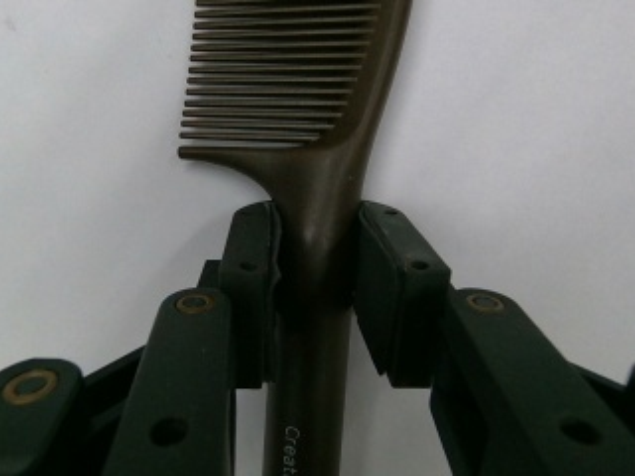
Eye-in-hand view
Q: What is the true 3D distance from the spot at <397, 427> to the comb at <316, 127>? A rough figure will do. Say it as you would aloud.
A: Eight centimetres
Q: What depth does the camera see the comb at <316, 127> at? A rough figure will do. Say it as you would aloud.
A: Nine centimetres
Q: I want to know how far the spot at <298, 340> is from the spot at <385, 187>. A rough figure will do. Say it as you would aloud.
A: Four centimetres
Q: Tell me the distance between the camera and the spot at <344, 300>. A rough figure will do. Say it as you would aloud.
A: Nine centimetres
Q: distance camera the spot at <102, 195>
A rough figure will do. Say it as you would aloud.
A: Eleven centimetres
